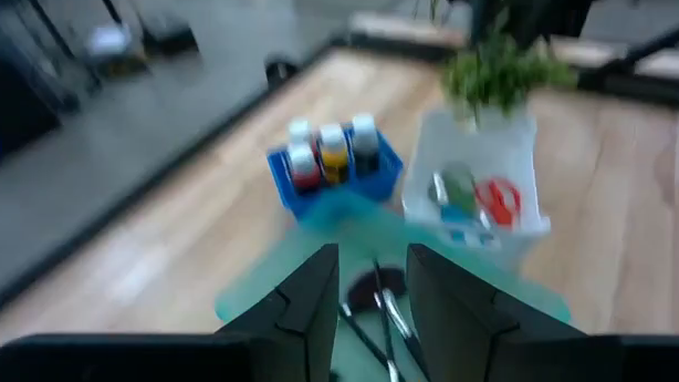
What's the depth of the spot at pixel 557,72 in this frame?
Answer:
The camera is 16.8 inches from the spot at pixel 557,72.
What is the Euclidean distance between the spot at pixel 86,106 and the spot at pixel 85,100?
Answer:
approx 4.4 inches
The spot at pixel 85,100 and the spot at pixel 645,141: which is further from the camera?
Answer:
The spot at pixel 85,100 lies farther out.
For the spot at pixel 384,155 and the spot at pixel 86,106, whose distance to the camera is larger?
Answer:
That's the spot at pixel 86,106.
How far back from the lens is the spot at pixel 603,220?
Answer:
Roughly 16.4 inches from the viewpoint.
What's the distance to the spot at pixel 511,134 from the camera position?
Answer:
Maybe 17.8 inches.
distance from the spot at pixel 384,155 to the spot at pixel 603,220?
Answer:
10.7 inches or so.
